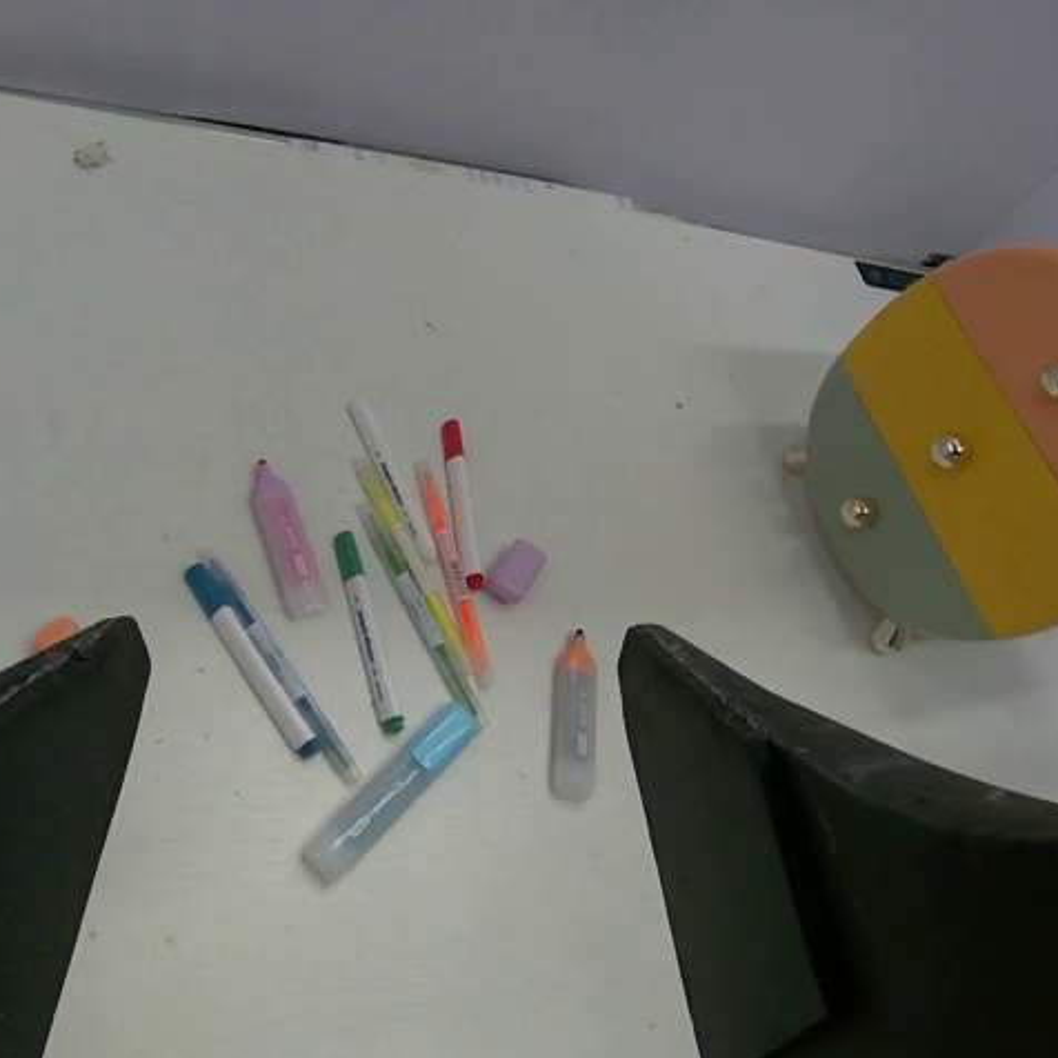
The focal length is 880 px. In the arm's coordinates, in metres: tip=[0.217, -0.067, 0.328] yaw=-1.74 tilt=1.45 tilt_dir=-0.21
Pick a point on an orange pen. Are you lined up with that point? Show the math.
Orange pen: at (438, 516)
Where the gripper would land, going straight down: (176, 915)
Offset right in the picture ≈ 0.128 m
Offset up in the picture ≈ 0.242 m
Picture right, in the arm's axes = (cos(yaw), sin(yaw)) = (cos(-1.74), sin(-1.74)) = (-0.168, -0.986)
Picture up, in the arm's axes = (-sin(yaw), cos(yaw)) = (0.986, -0.168)
Move = offset right × picture right + offset up × picture up = 0.128 × (-0.168, -0.986) + 0.242 × (0.986, -0.168) = (0.217, -0.167) m
New position = tip + move = (0.217, -0.067) + (0.217, -0.167) = (0.434, -0.234) m
Length of the move = √(0.217² + (-0.167)²) = 0.274 m
Lined up (within 0.02 m)? 0.274 ≥ 0.02, so no
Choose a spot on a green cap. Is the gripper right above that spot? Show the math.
Green cap: at (350, 565)
Where the gripper would land, going straight down: (176, 915)
Offset right in the picture ≈ 0.072 m
Offset up in the picture ≈ 0.195 m
Picture right, in the arm's axes = (cos(yaw), sin(yaw)) = (cos(-1.74), sin(-1.74)) = (-0.168, -0.986)
Picture up, in the arm's axes = (-sin(yaw), cos(yaw)) = (0.986, -0.168)
Move = offset right × picture right + offset up × picture up = 0.072 × (-0.168, -0.986) + 0.195 × (0.986, -0.168) = (0.180, -0.104) m
New position = tip + move = (0.217, -0.067) + (0.180, -0.104) = (0.397, -0.171) m
Length of the move = √(0.180² + (-0.104)²) = 0.208 m
Lined up (within 0.02 m)? 0.208 ≥ 0.02, so no
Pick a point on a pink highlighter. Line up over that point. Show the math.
Pink highlighter: at (276, 510)
Where the gripper would land, going straight down: (176, 915)
Offset right in the picture ≈ 0.024 m
Offset up in the picture ≈ 0.220 m
Picture right, in the arm's axes = (cos(yaw), sin(yaw)) = (cos(-1.74), sin(-1.74)) = (-0.168, -0.986)
Picture up, in the arm's axes = (-sin(yaw), cos(yaw)) = (0.986, -0.168)
Move = offset right × picture right + offset up × picture up = 0.024 × (-0.168, -0.986) + 0.220 × (0.986, -0.168) = (0.213, -0.061) m
New position = tip + move = (0.217, -0.067) + (0.213, -0.061) = (0.430, -0.128) m
Length of the move = √(0.213² + (-0.061)²) = 0.222 m
Lined up before moving (within 0.02 m)? 0.222 ≥ 0.02, so no
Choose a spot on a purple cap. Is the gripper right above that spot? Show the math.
Purple cap: at (518, 565)
Where the gripper would land, going straight down: (176, 915)
Offset right in the picture ≈ 0.176 m
Offset up in the picture ≈ 0.209 m
Picture right, in the arm's axes = (cos(yaw), sin(yaw)) = (cos(-1.74), sin(-1.74)) = (-0.168, -0.986)
Picture up, in the arm's axes = (-sin(yaw), cos(yaw)) = (0.986, -0.168)
Move = offset right × picture right + offset up × picture up = 0.176 × (-0.168, -0.986) + 0.209 × (0.986, -0.168) = (0.177, -0.209) m
New position = tip + move = (0.217, -0.067) + (0.177, -0.209) = (0.394, -0.276) m
Length of the move = √(0.177² + (-0.209)²) = 0.274 m
Lined up (within 0.02 m)? 0.274 ≥ 0.02, so no
